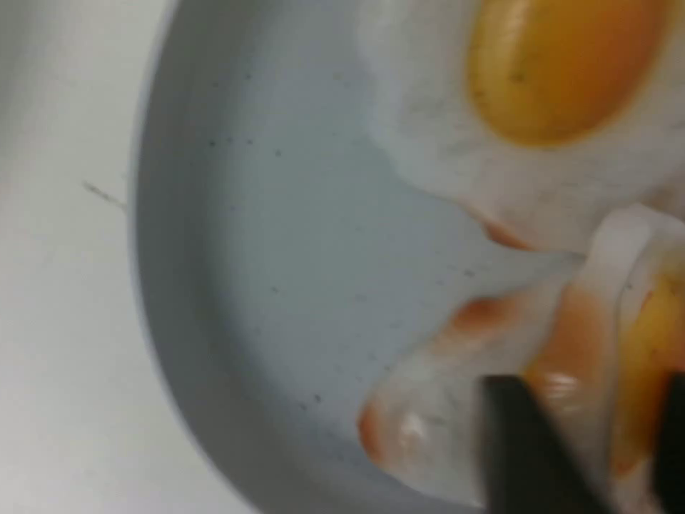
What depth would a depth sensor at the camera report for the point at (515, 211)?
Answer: 126mm
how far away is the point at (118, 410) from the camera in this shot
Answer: 137mm
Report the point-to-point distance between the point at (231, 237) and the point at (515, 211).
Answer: 55mm
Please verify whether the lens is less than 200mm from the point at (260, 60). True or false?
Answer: true
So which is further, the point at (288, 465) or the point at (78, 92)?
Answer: the point at (288, 465)
